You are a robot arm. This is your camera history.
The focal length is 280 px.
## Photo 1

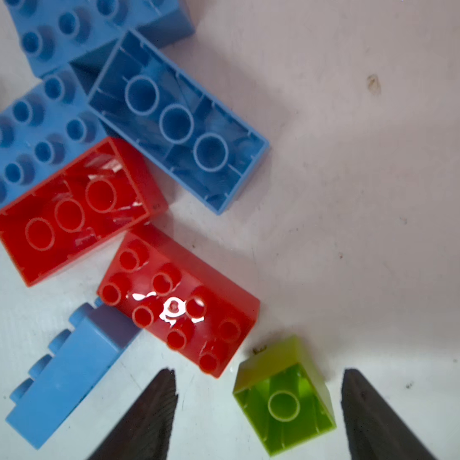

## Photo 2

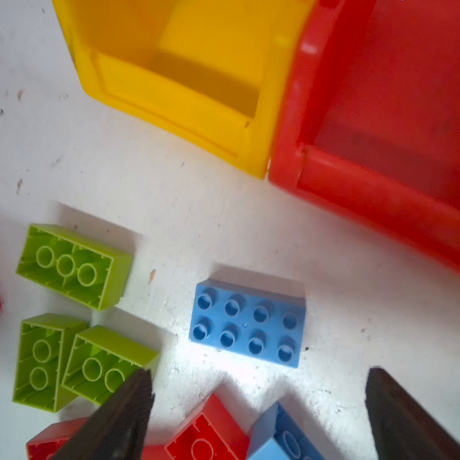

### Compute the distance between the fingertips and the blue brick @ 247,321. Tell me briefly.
6.4 cm.

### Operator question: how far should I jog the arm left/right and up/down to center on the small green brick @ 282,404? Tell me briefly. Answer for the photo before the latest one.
Correction is 1.2 cm to the right and 3.0 cm down.

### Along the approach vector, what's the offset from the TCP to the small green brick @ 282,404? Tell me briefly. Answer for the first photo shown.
I'd say 1.2 cm.

